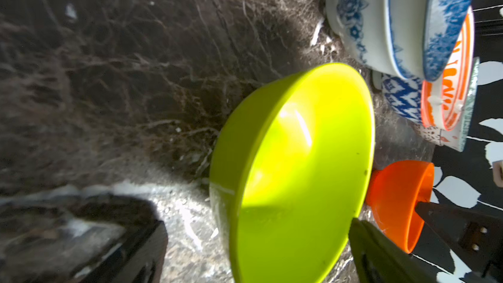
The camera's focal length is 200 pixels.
Relative to my fingertips, how far to the side is the lime bowl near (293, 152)? Use a full sentence.
Answer: The off-center distance of the lime bowl from the gripper centerline is 2.6 cm right.
By how much should the gripper move forward to bring its tips level with the lime bowl? Use a full sentence.
Answer: Only counting the approach direction, the lime bowl is forward of the fingertip plane by 5.6 cm.
